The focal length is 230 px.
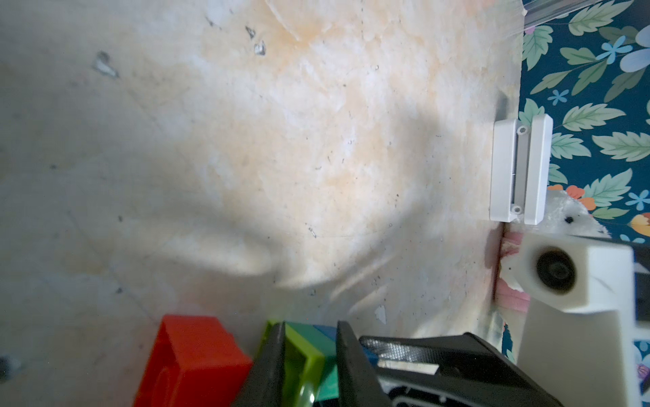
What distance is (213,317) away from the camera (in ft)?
0.294

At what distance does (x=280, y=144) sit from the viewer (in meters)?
0.105

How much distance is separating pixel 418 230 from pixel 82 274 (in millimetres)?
209

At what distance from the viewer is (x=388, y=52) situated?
15.6 centimetres

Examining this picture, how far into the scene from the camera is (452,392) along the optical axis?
106 millimetres

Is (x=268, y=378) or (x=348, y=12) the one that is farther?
(x=348, y=12)

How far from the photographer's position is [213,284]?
0.296ft

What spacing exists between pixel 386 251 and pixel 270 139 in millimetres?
116

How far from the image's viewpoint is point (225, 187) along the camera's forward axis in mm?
91

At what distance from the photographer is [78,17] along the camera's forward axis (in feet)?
0.203

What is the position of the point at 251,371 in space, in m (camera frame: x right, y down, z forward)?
(-0.019, 0.047, 0.068)

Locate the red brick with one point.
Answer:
[193, 355]

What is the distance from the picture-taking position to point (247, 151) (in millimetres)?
95

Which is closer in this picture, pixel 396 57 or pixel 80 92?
pixel 80 92

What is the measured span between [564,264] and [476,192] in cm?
25.4

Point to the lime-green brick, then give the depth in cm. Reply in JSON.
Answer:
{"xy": [309, 355], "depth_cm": 8.6}

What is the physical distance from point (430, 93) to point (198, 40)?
19.1cm

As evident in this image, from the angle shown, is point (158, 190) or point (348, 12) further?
point (348, 12)

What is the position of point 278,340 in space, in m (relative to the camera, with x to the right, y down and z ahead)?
(-0.013, 0.045, 0.081)
